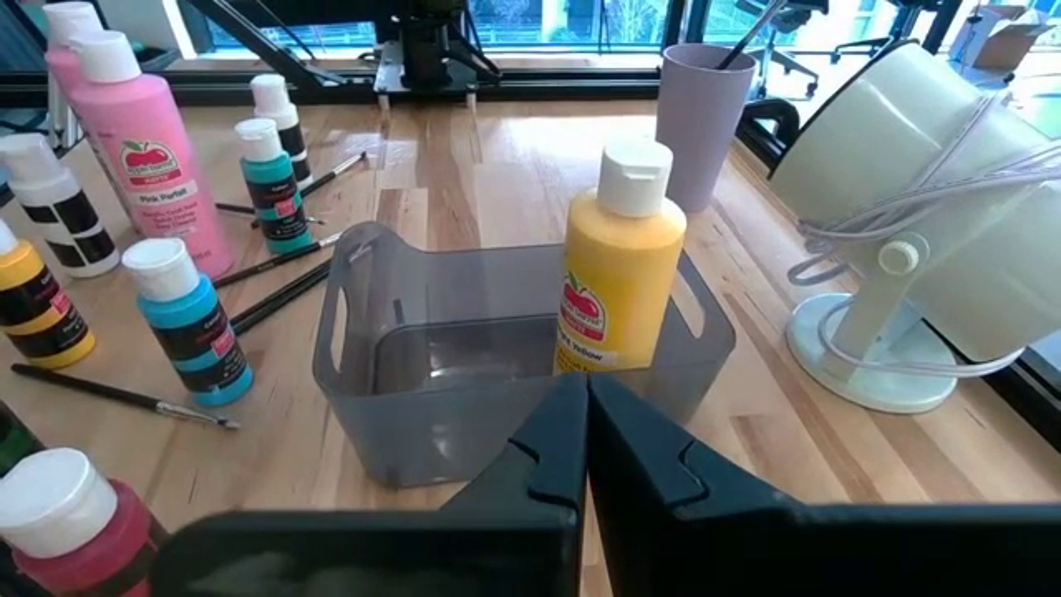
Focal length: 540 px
Looking through the camera, the yellow bottle located at (617,274) is about 21.7 centimeters away.
Width-wise, the lilac cup located at (705,100) comes in at 6.6 centimeters.
The span of the lilac cup located at (705,100) along its longest direction is 14.2 centimeters.
The depth at the lilac cup located at (705,100) is 43.5 centimeters.
